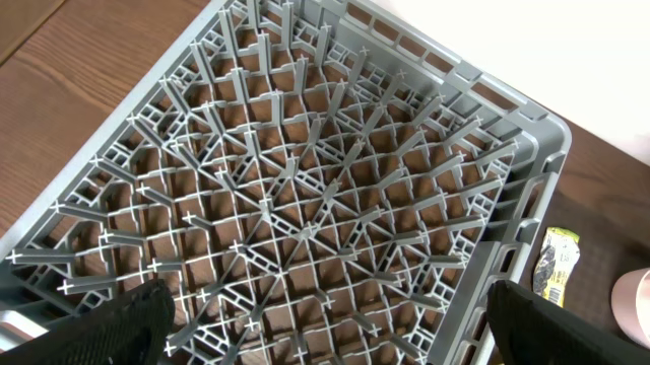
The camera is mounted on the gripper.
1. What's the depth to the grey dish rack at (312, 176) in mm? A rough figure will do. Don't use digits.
Four hundred thirty-five millimetres
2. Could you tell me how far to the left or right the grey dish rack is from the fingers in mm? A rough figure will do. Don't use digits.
Left by twenty millimetres
